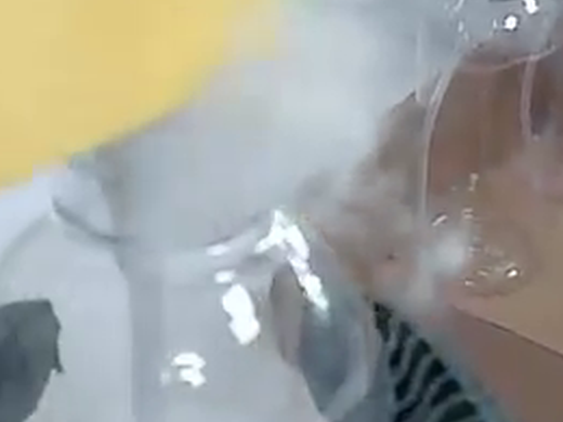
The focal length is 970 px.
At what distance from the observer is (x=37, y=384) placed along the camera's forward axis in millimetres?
103

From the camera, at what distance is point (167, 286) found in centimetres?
10.2

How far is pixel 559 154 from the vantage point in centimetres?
34.1

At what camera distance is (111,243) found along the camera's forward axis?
101 millimetres

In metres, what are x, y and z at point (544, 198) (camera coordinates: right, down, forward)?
(0.088, -0.005, 0.339)

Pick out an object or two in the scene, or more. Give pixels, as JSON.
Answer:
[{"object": "clear bottle", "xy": [174, 412]}]

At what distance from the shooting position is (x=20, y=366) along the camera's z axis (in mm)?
104

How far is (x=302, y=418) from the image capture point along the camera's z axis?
0.350 ft

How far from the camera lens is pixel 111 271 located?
0.10 meters

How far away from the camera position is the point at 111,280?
0.334ft
